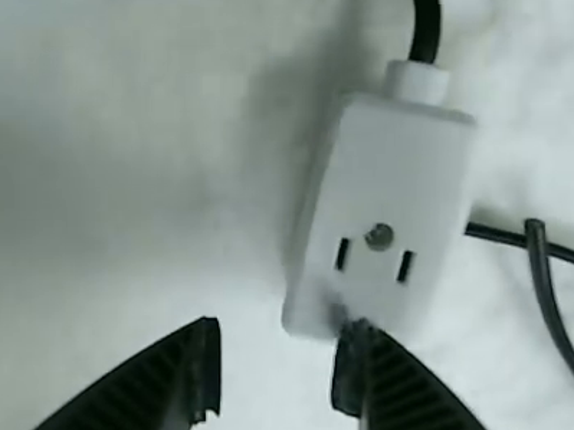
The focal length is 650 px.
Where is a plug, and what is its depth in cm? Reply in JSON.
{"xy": [384, 210], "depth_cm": 12.2}
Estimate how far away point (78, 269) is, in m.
0.143
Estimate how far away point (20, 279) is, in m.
0.143
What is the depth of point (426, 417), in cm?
10.1
